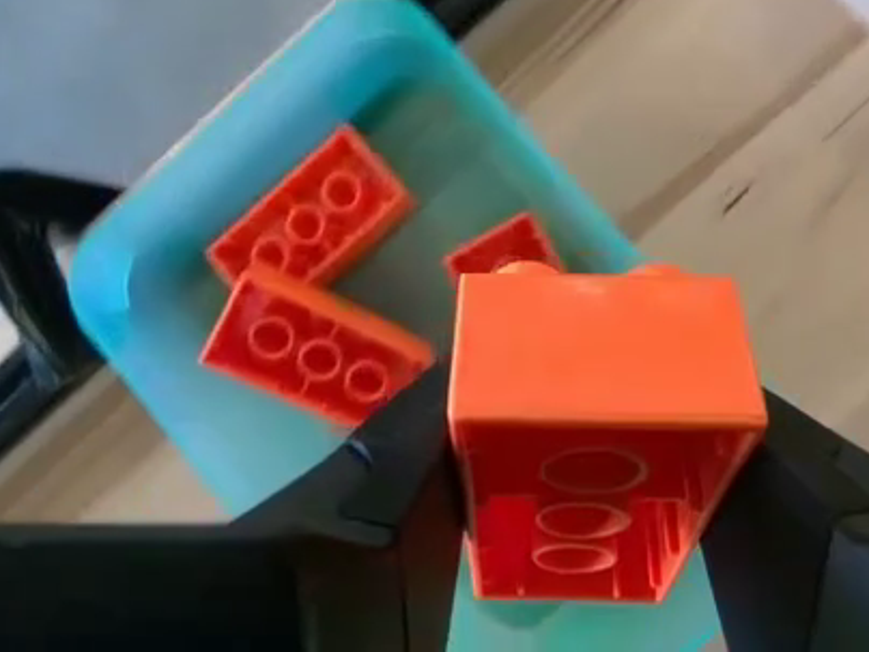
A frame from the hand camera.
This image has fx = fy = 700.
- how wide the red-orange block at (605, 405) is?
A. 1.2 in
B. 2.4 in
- A. 1.2 in
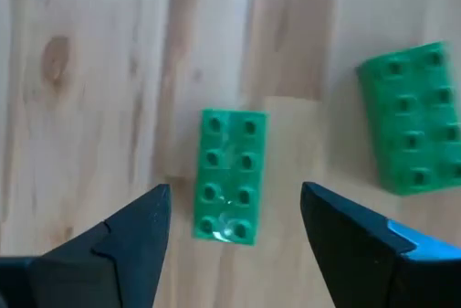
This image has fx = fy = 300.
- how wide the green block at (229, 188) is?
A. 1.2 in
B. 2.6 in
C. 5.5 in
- A. 1.2 in
